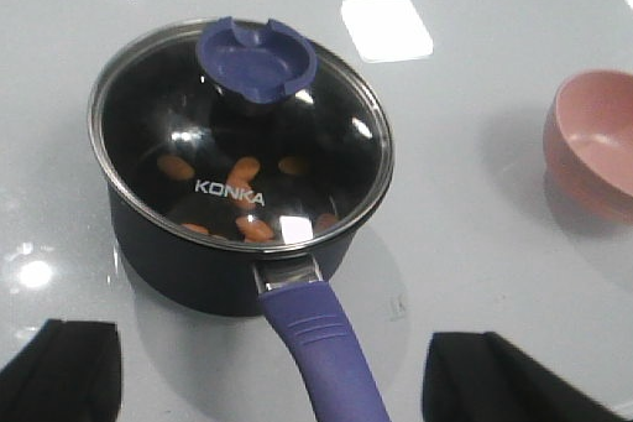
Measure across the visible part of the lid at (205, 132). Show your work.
Actual span ≈ 17.0 cm
Edge pixels: (90, 113), (391, 165)
Apparent span = √((391 - 90)² + (165 - 113)²) = 305 px
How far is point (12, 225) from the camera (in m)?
0.390
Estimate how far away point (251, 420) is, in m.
0.345
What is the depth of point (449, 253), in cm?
43.2
